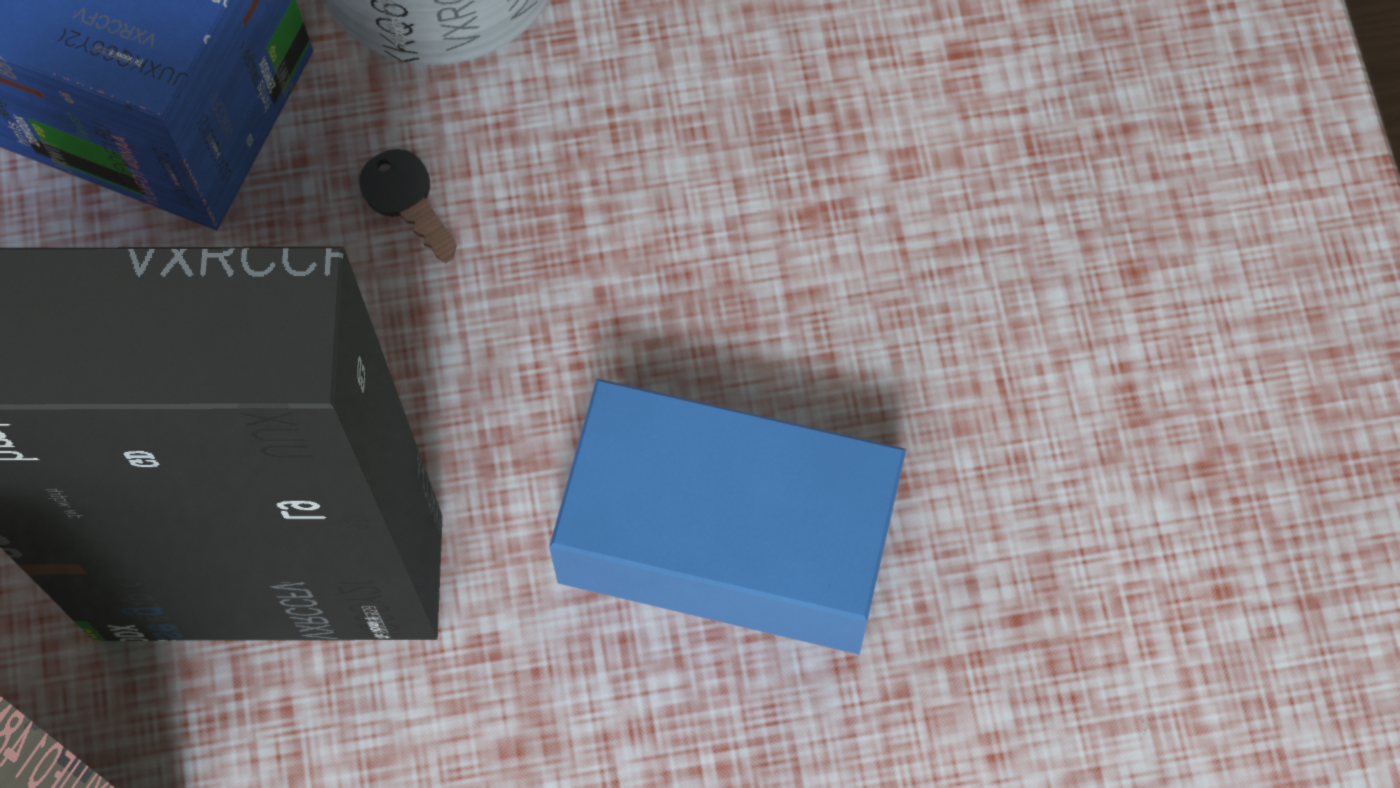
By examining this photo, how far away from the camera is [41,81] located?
628 millimetres

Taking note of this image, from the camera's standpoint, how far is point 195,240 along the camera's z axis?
68.3 cm

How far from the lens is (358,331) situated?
0.500m

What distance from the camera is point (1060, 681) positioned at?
63.4 cm

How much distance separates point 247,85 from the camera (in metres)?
0.665

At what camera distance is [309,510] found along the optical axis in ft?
1.739

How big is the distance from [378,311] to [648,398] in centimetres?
9.8

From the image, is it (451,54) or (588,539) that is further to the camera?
(451,54)

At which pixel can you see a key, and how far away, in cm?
[406,197], 68.4 cm

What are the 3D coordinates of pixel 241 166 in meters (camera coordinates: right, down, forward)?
(-0.136, -0.067, 0.683)

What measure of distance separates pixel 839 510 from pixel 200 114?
0.208m

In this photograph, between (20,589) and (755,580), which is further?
(20,589)

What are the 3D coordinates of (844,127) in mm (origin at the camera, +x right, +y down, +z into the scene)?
(44, -80, 695)

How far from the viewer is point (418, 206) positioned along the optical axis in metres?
0.684

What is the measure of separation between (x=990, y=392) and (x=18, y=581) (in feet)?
0.919

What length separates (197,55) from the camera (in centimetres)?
62.4

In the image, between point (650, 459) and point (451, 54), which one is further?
point (451, 54)

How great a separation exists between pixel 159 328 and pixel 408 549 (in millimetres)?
124
